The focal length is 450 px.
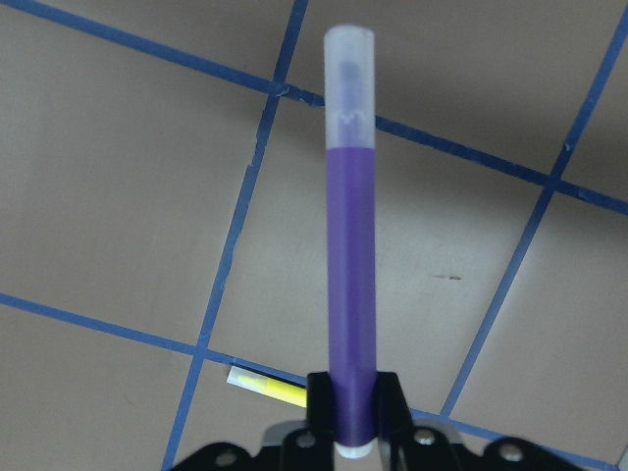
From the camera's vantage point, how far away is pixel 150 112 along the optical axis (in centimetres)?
35.0

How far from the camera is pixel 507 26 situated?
34.1 centimetres

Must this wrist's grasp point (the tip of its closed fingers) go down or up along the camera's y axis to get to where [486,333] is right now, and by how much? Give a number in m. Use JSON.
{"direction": "down", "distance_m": 0.031}

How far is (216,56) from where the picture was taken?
340 millimetres

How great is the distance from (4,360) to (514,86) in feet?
1.62

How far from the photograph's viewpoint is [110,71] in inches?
13.44

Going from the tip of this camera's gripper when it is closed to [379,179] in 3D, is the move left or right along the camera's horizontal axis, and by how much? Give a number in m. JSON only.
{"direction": "right", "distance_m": 0.038}

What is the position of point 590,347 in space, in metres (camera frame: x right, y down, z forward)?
(0.251, 0.104, 0.417)

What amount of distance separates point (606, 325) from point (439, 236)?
0.18 meters

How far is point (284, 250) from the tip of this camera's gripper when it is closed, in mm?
231

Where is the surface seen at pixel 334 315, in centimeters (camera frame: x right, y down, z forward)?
(0.5, 2.6, 14.5)

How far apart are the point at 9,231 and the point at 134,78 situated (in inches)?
6.52

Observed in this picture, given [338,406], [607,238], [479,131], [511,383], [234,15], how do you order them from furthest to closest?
[511,383] > [607,238] > [479,131] > [234,15] > [338,406]

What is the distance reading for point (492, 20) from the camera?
33.9cm

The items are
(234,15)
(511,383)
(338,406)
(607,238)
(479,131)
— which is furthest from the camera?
(511,383)

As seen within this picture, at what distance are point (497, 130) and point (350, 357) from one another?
0.931 ft

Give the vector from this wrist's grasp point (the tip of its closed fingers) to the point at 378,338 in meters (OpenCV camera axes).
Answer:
(0.042, 0.035, 0.248)

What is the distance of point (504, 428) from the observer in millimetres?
439

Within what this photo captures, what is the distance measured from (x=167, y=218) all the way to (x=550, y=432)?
0.41 m

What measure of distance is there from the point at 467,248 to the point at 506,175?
0.07 metres

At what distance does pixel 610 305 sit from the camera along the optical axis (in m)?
0.41

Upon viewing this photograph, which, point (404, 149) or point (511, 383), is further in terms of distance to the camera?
point (511, 383)

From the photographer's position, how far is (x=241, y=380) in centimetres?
41.4

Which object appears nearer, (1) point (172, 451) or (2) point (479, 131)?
(2) point (479, 131)

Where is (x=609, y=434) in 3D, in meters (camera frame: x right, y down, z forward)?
(0.287, 0.197, 0.445)

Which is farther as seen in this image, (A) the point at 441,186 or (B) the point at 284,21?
(A) the point at 441,186

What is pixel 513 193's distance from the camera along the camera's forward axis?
0.38 m
